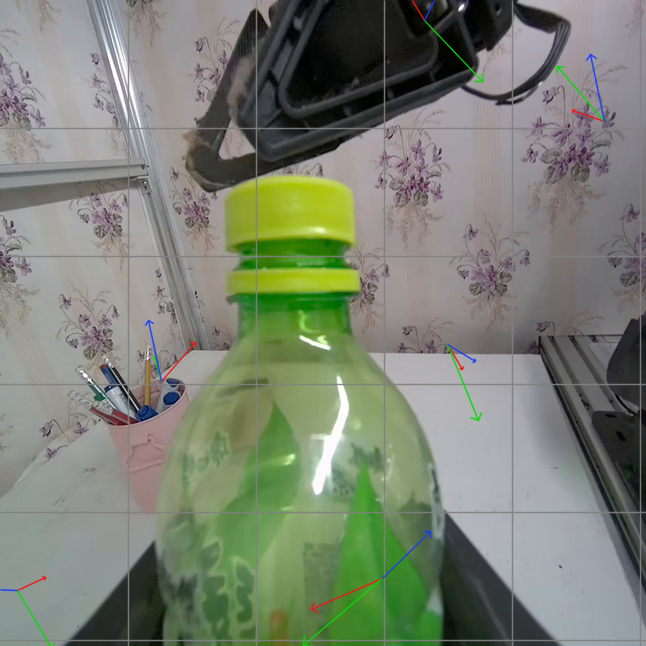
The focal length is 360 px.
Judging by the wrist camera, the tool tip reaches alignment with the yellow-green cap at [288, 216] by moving up.
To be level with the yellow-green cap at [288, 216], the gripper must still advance 11 millimetres.
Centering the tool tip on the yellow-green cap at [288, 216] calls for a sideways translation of 5 millimetres to the left.
